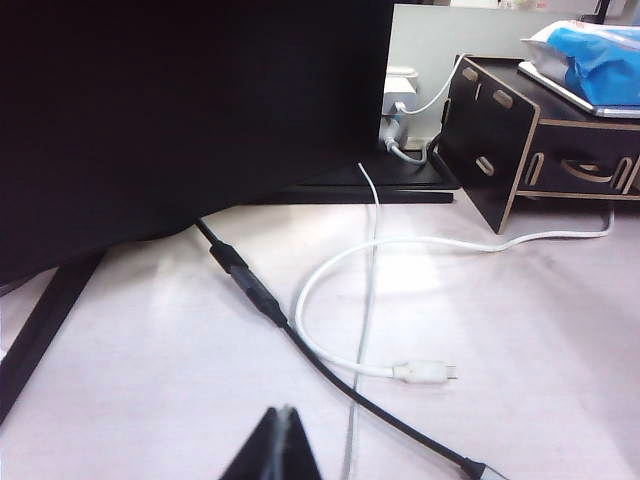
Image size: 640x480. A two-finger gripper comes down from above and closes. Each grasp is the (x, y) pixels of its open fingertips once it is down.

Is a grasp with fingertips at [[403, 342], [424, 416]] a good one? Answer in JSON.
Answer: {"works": true}

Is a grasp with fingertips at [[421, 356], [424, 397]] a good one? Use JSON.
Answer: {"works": true}

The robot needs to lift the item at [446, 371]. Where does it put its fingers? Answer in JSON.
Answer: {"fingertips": [[414, 354], [428, 400]]}

